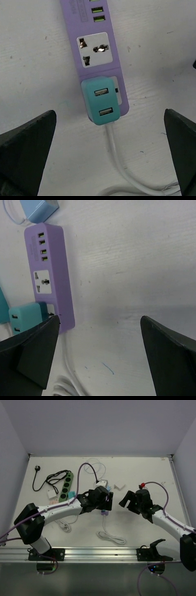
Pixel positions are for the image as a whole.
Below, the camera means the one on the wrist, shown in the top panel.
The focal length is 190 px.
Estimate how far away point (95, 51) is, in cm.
20.5
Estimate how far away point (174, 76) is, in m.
0.264
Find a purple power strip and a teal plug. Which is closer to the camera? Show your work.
Purple power strip: pixel (89, 36), depth: about 20.2 cm
Teal plug: pixel (101, 100), depth: about 16.6 cm
Compare the depths: 16.6 < 20.2
Closer: teal plug
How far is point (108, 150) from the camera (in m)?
0.251
